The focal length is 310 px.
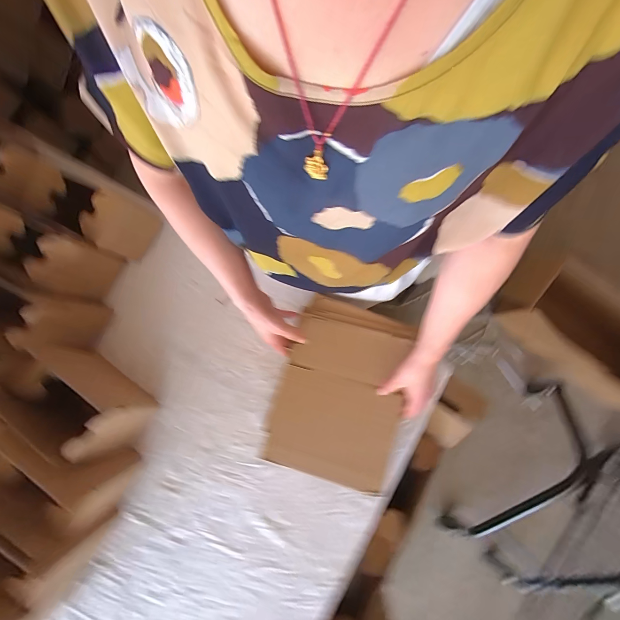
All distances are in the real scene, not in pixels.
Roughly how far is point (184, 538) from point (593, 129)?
0.834m

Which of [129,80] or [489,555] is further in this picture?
[489,555]

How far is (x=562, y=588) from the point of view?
82.5 cm

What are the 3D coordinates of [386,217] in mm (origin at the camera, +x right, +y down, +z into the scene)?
(66, -80, 269)

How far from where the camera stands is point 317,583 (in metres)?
0.595

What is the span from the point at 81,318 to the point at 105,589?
54.3cm

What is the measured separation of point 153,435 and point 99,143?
1.233 meters

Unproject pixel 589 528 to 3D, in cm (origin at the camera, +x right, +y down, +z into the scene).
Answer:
(73.8, 57.8, 82.3)

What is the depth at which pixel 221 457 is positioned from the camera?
2.096ft

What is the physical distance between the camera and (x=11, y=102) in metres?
0.961

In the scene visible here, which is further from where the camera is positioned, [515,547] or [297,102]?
[515,547]

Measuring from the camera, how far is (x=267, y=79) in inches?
7.01

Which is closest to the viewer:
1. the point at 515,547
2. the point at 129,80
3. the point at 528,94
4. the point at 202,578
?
the point at 528,94

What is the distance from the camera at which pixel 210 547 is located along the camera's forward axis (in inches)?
24.23

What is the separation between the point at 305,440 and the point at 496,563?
3.649 ft

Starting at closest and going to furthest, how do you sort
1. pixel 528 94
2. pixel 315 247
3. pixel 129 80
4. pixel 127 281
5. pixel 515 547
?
pixel 528 94
pixel 129 80
pixel 315 247
pixel 127 281
pixel 515 547

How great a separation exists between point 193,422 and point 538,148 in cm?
66.5

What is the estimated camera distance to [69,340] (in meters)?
0.611

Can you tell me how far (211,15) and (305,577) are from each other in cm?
79.9

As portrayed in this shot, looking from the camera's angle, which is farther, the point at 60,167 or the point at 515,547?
the point at 515,547

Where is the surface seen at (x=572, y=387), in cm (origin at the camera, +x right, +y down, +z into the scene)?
(101.1, 29.7, 119.8)

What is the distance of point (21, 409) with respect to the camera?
0.522 m

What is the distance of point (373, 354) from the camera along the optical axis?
684 mm
